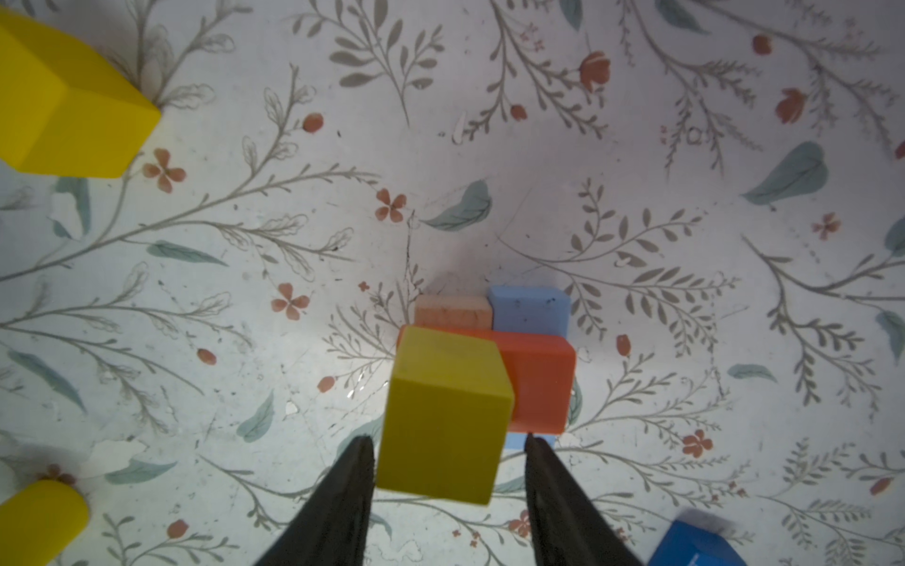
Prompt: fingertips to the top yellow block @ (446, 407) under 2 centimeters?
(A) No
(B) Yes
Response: (A) No

